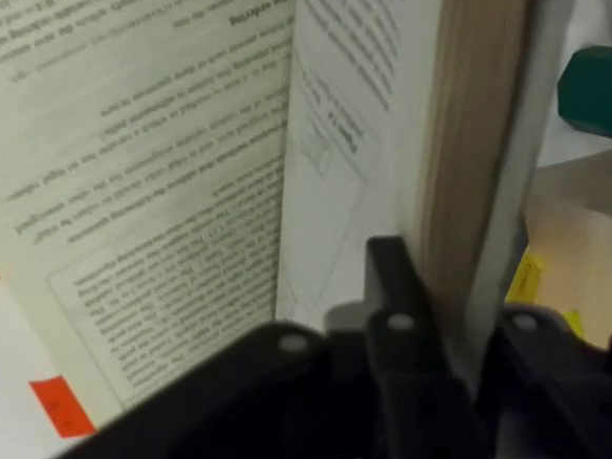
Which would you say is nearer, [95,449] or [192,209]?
[95,449]

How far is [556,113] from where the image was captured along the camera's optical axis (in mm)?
375

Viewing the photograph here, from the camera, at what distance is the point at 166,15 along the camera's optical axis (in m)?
0.270

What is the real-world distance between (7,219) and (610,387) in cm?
22.1

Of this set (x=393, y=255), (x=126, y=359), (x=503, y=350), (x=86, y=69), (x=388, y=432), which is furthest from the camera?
(x=126, y=359)

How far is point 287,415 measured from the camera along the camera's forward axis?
118mm

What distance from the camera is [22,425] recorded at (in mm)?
297

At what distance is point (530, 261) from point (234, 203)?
0.145 metres

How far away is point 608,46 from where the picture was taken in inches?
14.25

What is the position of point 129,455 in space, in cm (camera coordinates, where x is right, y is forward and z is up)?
(-2.2, 9.5, -2.8)

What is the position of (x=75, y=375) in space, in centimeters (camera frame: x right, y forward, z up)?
(-8.9, 29.7, -5.7)

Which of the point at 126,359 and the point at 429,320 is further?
the point at 126,359

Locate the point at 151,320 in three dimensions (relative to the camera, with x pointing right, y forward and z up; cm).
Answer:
(-6.1, 30.3, -3.6)

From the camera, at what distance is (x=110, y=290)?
0.958ft

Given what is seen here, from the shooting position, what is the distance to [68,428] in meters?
0.304

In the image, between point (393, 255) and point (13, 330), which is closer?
point (393, 255)

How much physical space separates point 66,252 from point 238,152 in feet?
0.244

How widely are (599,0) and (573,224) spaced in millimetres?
111

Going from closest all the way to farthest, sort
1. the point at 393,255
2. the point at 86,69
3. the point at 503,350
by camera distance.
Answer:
1. the point at 503,350
2. the point at 393,255
3. the point at 86,69

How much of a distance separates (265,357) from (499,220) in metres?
0.048

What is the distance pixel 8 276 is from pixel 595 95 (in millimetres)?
261

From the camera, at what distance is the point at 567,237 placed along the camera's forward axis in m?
0.339

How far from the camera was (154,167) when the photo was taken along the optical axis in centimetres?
28.5
